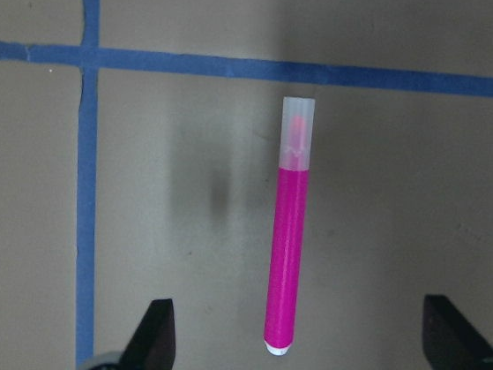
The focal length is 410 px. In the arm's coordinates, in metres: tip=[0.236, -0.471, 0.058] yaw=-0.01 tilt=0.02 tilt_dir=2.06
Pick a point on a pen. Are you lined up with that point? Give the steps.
Pen: pixel (289, 263)
Going straight down, the gripper lands at: (290, 262)
Offset right in the picture ≈ -0.001 m
Offset up in the picture ≈ -0.001 m
Picture right, in the arm's axes = (cos(yaw), sin(yaw)) = (cos(-0.01), sin(-0.01)) = (1.000, -0.010)
Picture up, in the arm's axes = (-sin(yaw), cos(yaw)) = (0.010, 1.000)
Move = offset right × picture right + offset up × picture up = -0.001 × (1.000, -0.010) + (-0.001) × (0.010, 1.000) = (-0.001, -0.001) m
Goal = tip + move = (0.236, -0.471) + (-0.001, -0.001) = (0.235, -0.472) m
Distance to move = √((-0.001)² + (-0.001)²) = 0.001 m
Lined up (within 0.02 m)? 0.001 < 0.02, so yes
